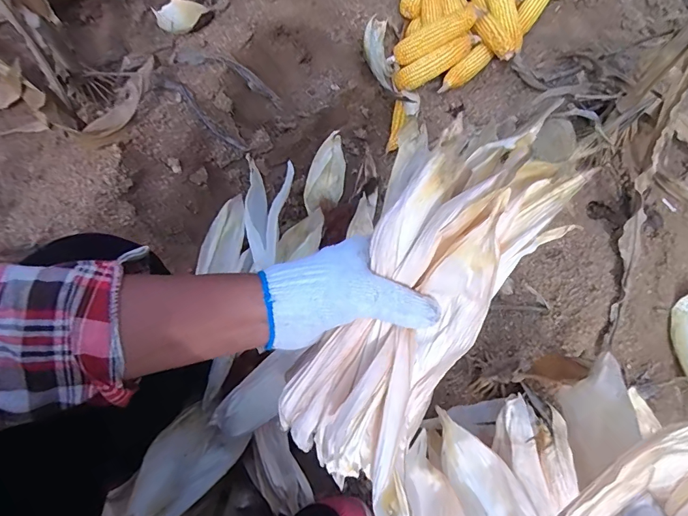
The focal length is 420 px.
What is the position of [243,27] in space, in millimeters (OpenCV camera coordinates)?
(-193, -447, 806)

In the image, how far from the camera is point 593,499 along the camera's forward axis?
29.7cm

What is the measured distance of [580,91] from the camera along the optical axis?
69.9 centimetres

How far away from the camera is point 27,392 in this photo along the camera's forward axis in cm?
28.3

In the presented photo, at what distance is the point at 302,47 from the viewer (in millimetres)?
834

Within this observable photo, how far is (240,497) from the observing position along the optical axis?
0.613 m

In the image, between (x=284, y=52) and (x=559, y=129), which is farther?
(x=284, y=52)

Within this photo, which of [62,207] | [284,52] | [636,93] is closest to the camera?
[636,93]

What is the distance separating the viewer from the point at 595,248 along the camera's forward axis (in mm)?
654

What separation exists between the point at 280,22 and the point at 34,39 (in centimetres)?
40.7

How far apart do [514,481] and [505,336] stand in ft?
0.657

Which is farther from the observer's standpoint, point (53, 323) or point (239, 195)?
point (239, 195)

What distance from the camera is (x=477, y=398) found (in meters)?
0.613

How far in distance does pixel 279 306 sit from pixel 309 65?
0.703 metres

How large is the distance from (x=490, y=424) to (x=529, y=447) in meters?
0.077

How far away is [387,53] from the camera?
3.002 ft

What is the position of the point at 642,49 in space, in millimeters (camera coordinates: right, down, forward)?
(601, -419, 790)

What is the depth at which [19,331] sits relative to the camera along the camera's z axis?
0.877 feet

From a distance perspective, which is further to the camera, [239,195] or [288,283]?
[239,195]

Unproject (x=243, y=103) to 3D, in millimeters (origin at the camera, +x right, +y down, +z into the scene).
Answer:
(-186, -289, 782)

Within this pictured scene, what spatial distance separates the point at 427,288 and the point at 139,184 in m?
0.590

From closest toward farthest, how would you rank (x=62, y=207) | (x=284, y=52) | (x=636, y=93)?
(x=636, y=93)
(x=62, y=207)
(x=284, y=52)

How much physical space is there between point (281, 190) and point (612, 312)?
599 millimetres
